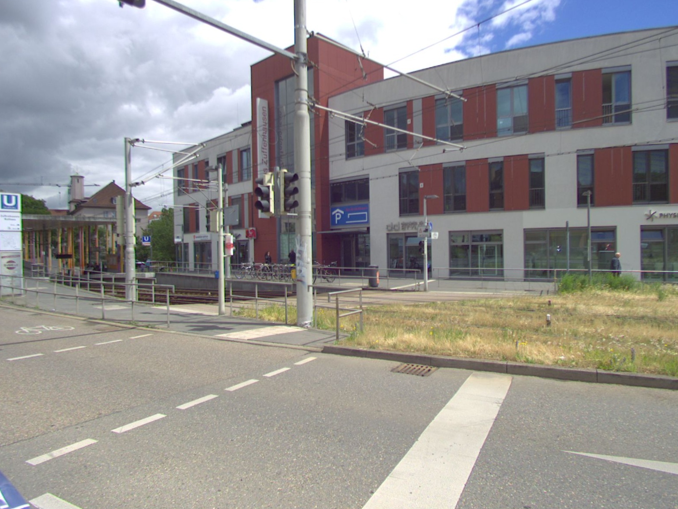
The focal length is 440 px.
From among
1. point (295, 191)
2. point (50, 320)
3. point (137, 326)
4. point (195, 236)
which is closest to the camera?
point (295, 191)

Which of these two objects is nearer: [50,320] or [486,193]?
[50,320]

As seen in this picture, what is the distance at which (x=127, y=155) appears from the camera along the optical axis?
16.1 m

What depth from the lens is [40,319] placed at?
1250cm

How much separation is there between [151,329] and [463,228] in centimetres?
1916

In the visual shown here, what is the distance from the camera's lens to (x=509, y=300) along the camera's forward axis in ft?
52.5

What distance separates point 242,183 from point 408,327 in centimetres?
3084

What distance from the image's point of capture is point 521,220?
2385 cm

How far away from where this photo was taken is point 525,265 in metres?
23.8

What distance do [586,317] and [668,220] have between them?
1523 centimetres

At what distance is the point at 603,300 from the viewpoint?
46.8ft

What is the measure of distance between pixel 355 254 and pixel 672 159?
1824 cm

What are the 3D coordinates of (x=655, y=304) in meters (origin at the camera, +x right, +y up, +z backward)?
(9.47, -1.44, -13.30)

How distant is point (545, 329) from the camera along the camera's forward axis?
9244 millimetres

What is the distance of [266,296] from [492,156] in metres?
14.4

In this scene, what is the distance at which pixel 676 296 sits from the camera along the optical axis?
15.0 metres

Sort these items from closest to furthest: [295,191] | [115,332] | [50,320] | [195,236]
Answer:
[295,191] → [115,332] → [50,320] → [195,236]

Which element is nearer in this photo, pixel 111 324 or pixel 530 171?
pixel 111 324

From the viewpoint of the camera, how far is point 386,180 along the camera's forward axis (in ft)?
91.1

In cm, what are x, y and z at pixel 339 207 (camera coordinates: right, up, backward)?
(-1, 318, -3044)

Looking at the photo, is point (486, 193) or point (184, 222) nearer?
point (486, 193)

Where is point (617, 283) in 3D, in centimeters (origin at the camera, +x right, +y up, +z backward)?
(1076, -110, -1714)

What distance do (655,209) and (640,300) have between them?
9981mm
